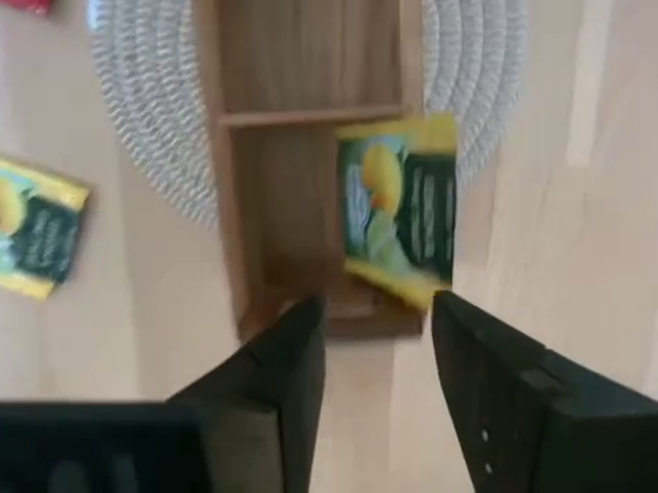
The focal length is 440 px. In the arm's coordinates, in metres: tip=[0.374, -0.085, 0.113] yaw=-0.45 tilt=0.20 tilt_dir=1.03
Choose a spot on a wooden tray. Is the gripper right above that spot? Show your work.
Wooden tray: pixel (229, 206)
Where the gripper would land: (348, 251)
Offset right in the image ≈ -0.047 m
Offset up in the image ≈ 0.023 m
Image right, in the arm's axes = (cos(yaw), sin(yaw)) = (cos(-0.45), sin(-0.45)) = (0.900, -0.435)
Image up, in the arm's axes = (-sin(yaw), cos(yaw)) = (0.435, 0.900)
Move = offset right × image right + offset up × image up = -0.047 × (0.900, -0.435) + 0.023 × (0.435, 0.900) = (-0.032, 0.041) m
Goal = tip + move = (0.374, -0.085) + (-0.032, 0.041) = (0.342, -0.044) m
Distance to move = √((-0.032)² + 0.041²) = 0.052 m
Lined up (within 0.02 m)? 0.052 ≥ 0.02, so no
